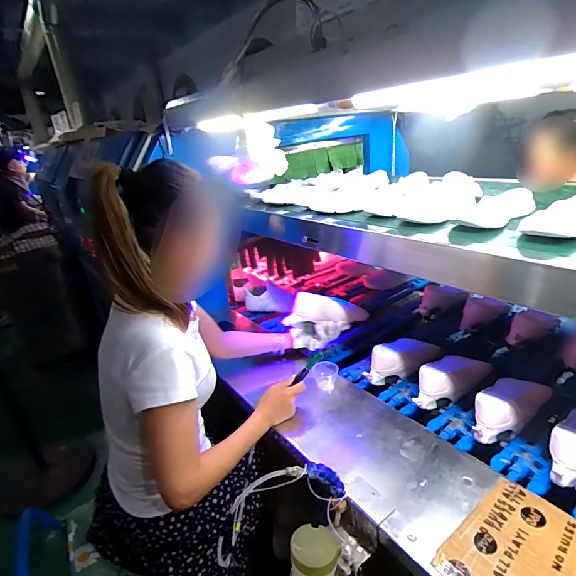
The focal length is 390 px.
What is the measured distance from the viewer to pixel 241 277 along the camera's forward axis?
151.9cm

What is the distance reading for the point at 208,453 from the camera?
0.706 m

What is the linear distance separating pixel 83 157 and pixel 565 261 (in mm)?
2115

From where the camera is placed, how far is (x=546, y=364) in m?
1.026

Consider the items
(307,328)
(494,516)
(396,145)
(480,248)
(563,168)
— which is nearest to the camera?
(494,516)

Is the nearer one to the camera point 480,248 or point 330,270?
point 480,248

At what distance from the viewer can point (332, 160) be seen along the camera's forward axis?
159.3cm

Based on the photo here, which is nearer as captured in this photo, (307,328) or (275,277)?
(307,328)

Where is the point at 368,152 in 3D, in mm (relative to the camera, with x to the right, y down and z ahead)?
(341, -577, 1645)

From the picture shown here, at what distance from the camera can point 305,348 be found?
1046 mm

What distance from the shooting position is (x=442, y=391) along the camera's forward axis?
2.779 feet

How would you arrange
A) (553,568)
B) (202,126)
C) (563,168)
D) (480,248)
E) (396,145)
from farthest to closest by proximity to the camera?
(396,145)
(563,168)
(202,126)
(480,248)
(553,568)

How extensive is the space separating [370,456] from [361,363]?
1.118 feet

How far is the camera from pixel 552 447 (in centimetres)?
68.3

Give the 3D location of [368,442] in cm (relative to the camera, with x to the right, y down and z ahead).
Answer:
(16.0, 30.6, 76.3)

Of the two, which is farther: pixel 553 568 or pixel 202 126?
pixel 202 126

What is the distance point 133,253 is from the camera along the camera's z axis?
0.645 m

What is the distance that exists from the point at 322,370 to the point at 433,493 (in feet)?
1.214

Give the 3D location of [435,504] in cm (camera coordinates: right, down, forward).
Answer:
(24.1, 35.4, 63.0)

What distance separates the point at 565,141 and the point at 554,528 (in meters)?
1.310

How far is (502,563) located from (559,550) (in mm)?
86

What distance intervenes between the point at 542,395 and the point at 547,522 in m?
0.301

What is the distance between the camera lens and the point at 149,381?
61.9cm
